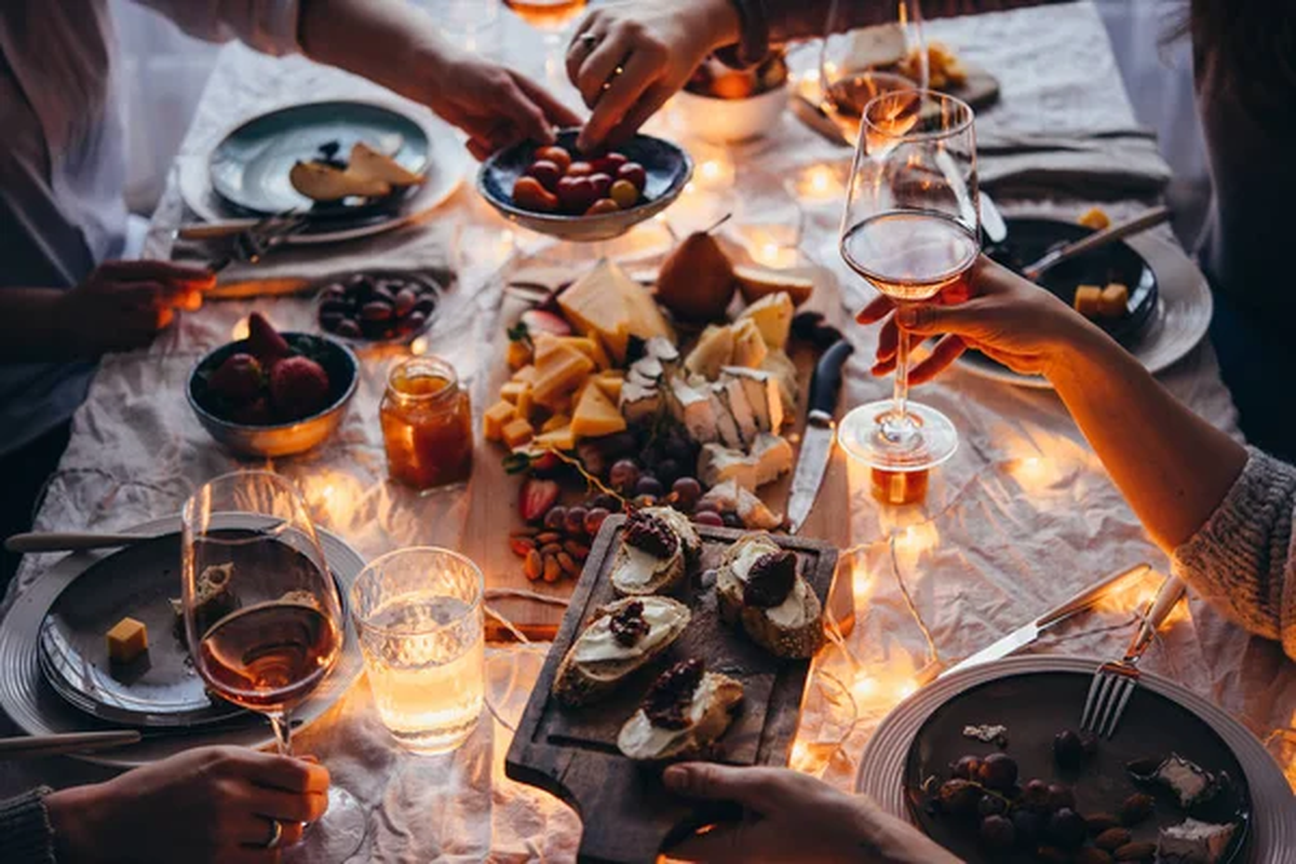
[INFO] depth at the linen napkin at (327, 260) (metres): 1.77
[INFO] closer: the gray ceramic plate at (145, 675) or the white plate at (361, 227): gray ceramic plate
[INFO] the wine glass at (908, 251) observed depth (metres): 1.41
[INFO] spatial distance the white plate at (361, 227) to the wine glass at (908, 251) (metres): 0.57
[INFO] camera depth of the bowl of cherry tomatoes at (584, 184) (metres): 1.63
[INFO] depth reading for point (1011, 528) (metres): 1.51
